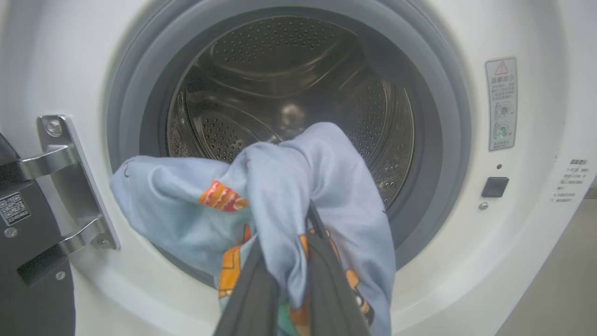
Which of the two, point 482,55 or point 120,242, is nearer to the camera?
point 482,55

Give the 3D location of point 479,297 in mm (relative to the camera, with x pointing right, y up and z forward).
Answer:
(219, -163, 263)

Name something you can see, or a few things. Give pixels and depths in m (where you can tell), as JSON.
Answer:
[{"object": "steel drum", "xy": [289, 70], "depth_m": 0.440}, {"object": "washing machine door", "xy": [28, 280]}, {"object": "light blue garment", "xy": [280, 186]}]

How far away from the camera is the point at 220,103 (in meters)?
0.47

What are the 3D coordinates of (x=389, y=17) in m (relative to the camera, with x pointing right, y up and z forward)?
(0.065, 0.101, 0.158)

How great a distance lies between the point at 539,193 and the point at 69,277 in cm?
43.4

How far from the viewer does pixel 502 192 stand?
0.729 ft

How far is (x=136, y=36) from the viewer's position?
0.499 ft

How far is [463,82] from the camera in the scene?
0.18 m

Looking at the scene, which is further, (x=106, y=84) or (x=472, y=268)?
(x=472, y=268)

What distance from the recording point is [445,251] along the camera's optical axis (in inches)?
10.00

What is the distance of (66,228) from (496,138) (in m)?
0.39

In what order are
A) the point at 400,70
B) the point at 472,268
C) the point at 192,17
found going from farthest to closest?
1. the point at 472,268
2. the point at 400,70
3. the point at 192,17

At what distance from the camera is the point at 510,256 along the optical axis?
0.24 m

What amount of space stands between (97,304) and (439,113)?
0.39m

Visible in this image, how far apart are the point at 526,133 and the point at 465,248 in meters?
0.14

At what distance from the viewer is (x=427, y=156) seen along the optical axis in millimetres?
229

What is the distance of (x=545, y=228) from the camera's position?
22.5 cm
